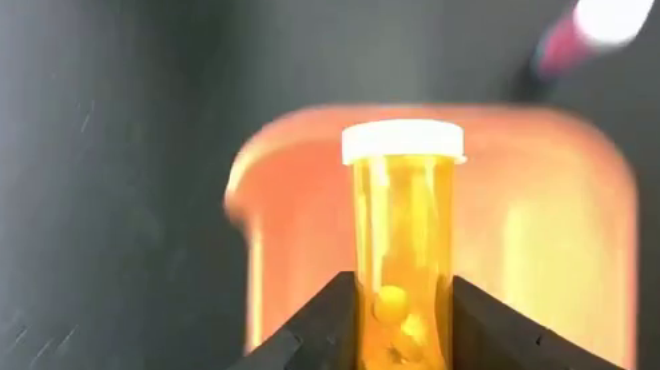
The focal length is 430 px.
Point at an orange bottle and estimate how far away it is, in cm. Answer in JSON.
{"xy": [400, 273], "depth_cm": 8.9}
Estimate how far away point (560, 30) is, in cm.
21.5
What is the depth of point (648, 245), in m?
0.245
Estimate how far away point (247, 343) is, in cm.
23.8
